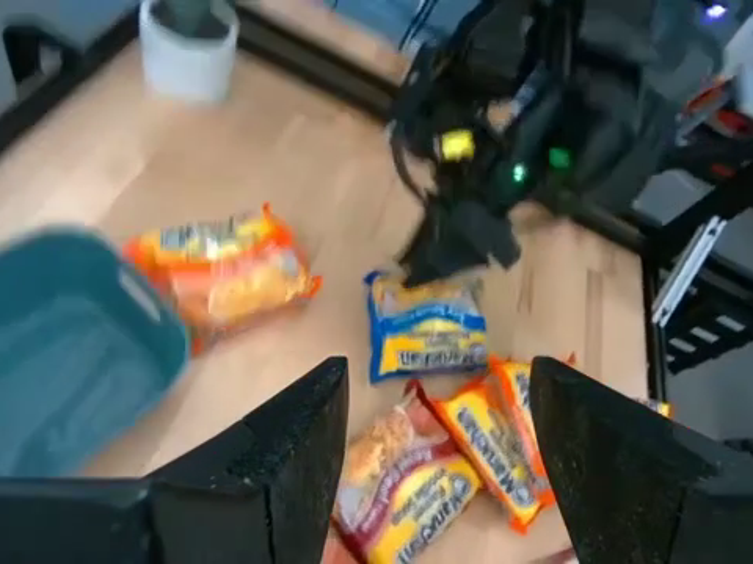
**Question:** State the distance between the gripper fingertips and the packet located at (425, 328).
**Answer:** 379 millimetres

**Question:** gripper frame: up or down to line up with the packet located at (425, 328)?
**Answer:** down

